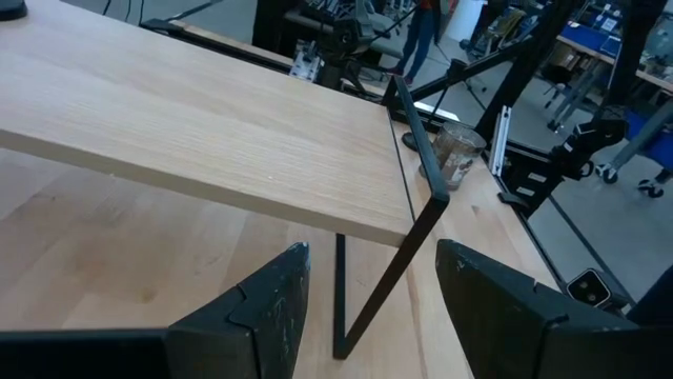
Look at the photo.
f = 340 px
The nearer to the camera, of the surface at (257,131) and the surface at (337,343), is the surface at (257,131).
Going straight from the surface at (494,200) to the surface at (148,224) covers 53.2cm.
In camera coordinates, the surface at (200,145) has a depth of 20.1cm.
Along the camera's viewing axis, the surface at (148,224) is 32.4cm out.
The z-distance from the camera to the surface at (586,37) is 376.4cm.
